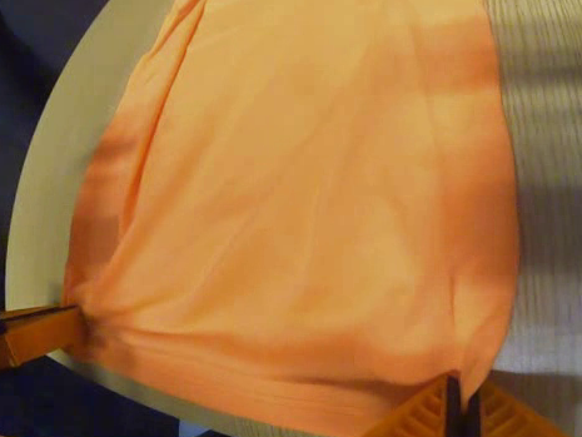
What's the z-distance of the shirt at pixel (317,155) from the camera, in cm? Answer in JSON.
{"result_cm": 18.5}
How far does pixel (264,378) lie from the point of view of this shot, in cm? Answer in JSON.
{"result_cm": 17.4}
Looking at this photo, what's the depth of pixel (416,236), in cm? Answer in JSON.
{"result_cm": 15.0}
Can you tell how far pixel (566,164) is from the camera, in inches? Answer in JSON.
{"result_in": 4.9}
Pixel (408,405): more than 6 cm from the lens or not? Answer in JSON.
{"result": true}
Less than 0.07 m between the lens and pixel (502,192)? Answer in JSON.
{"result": false}
